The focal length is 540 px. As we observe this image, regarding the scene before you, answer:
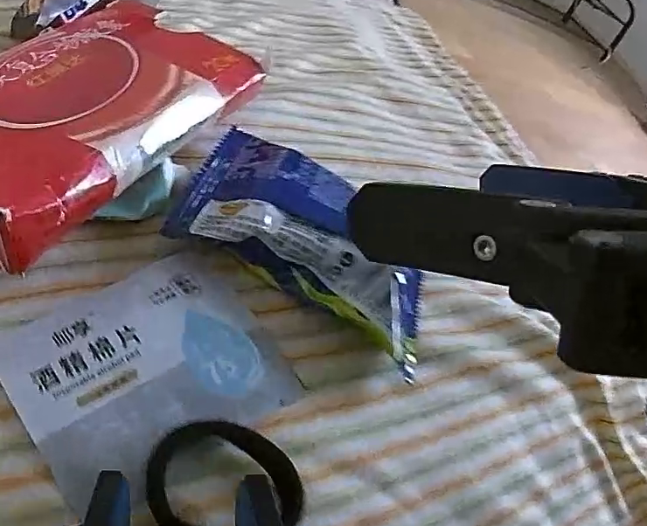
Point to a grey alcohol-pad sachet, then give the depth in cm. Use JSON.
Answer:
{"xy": [142, 370], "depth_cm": 13.9}

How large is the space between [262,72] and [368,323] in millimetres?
106

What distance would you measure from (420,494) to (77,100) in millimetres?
162

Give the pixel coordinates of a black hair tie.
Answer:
(221, 488)

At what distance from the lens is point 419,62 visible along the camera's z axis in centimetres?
36.2

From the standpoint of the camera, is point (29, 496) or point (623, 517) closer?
point (29, 496)

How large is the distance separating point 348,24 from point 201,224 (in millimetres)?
243

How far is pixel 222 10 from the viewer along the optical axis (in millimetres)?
287

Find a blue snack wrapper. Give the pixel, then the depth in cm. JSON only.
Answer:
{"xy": [291, 231], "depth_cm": 16.8}

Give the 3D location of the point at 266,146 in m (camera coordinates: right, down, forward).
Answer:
(-0.019, -0.042, 0.190)

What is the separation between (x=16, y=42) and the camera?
0.199 meters

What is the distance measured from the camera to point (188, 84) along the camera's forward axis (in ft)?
0.560

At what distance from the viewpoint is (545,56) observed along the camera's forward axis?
1772mm

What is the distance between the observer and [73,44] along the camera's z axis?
175mm

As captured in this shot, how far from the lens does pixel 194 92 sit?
170 millimetres

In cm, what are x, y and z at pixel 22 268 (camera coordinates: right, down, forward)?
(-7.2, 0.0, 11.6)

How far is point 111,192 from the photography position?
138 mm

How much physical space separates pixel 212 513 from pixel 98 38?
0.170m

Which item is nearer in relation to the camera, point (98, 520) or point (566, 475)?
point (98, 520)

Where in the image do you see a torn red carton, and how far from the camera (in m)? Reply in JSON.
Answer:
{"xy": [46, 143], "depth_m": 0.129}

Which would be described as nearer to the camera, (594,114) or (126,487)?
(126,487)
